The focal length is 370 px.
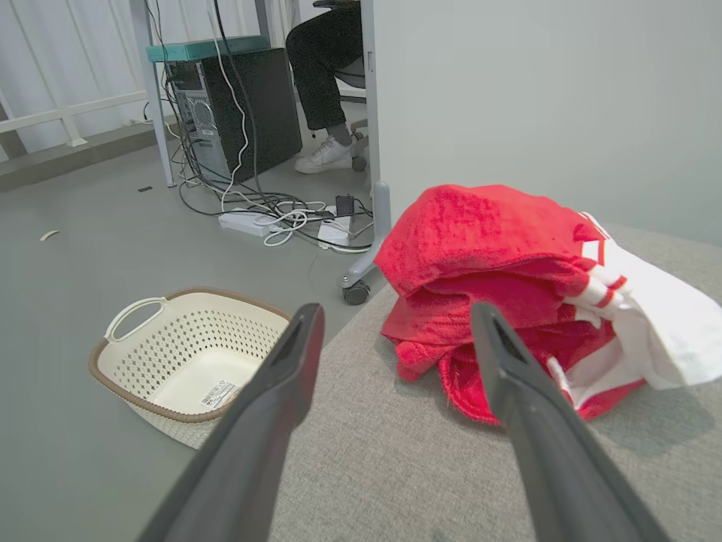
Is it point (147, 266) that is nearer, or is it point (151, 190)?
point (147, 266)

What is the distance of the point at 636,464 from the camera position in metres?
0.17

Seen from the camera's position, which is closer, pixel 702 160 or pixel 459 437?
pixel 459 437

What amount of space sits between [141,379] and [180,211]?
87.4 centimetres

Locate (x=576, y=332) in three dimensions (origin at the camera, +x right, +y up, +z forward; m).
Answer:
(0.132, -0.037, 0.211)

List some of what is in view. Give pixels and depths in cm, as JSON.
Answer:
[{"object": "computer tower", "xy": [273, 108], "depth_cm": 160.9}, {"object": "garment", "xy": [504, 294], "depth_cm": 18.7}, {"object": "caster", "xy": [356, 293], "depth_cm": 88.9}]

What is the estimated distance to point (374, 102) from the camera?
0.80 metres

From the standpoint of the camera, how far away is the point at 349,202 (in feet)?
4.05

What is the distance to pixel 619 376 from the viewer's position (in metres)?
0.19

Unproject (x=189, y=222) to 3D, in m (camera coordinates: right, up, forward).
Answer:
(-0.572, 0.163, 1.317)

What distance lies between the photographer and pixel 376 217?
975 millimetres

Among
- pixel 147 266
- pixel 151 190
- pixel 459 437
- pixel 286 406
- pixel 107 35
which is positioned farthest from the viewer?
pixel 107 35

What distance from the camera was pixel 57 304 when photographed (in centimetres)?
98.0

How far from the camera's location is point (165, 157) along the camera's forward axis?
156.1 cm

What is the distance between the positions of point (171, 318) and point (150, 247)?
57.9cm

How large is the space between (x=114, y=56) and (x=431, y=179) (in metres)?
1.99

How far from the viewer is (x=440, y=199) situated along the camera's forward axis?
0.20 metres

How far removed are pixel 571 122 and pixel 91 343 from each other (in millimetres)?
1056
